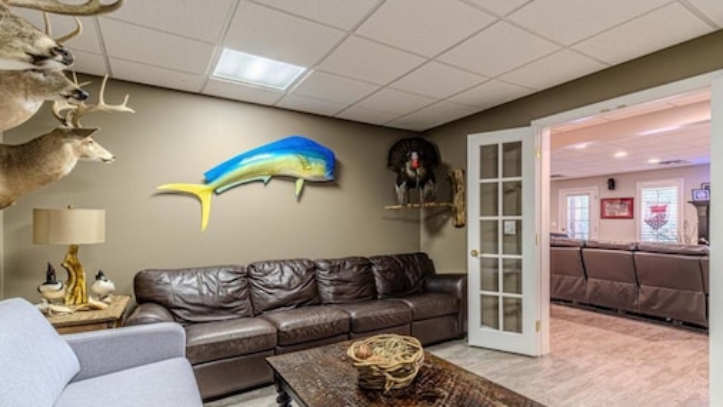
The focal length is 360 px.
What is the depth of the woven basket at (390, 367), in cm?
156.5
